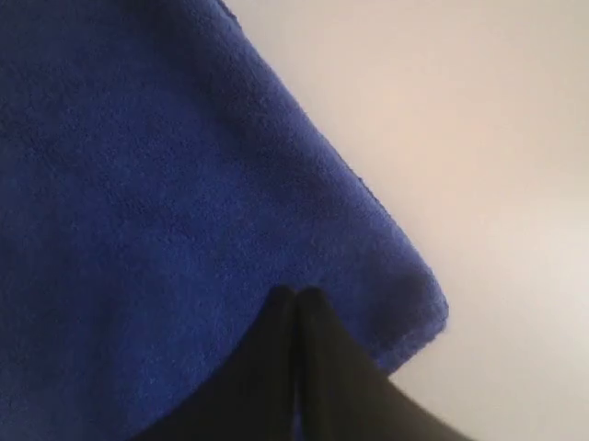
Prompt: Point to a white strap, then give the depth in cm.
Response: Not in this picture.

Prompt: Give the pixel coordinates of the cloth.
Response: (139, 183)

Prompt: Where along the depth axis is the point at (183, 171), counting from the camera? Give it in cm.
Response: 15.7 centimetres.

